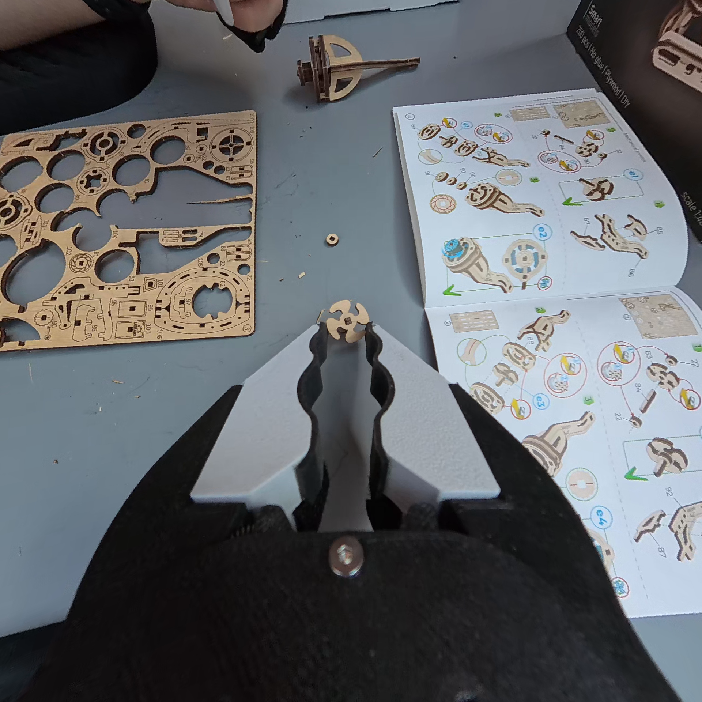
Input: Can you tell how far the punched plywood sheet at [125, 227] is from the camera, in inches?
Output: The punched plywood sheet at [125, 227] appears at a camera distance of 7.5 in.
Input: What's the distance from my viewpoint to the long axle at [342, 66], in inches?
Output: The distance between the lens and the long axle at [342, 66] is 7.8 in.
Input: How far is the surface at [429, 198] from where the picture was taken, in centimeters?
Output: From the viewpoint of this photo, the surface at [429, 198] is 17.3 cm away.
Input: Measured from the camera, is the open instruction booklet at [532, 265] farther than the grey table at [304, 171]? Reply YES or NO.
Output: NO
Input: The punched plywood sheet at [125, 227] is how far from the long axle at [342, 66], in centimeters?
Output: The straight-line distance between the long axle at [342, 66] and the punched plywood sheet at [125, 227] is 17.9 cm.
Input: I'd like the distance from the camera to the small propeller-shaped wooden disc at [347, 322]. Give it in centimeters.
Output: From where the picture was taken, the small propeller-shaped wooden disc at [347, 322] is about 15.1 cm away.
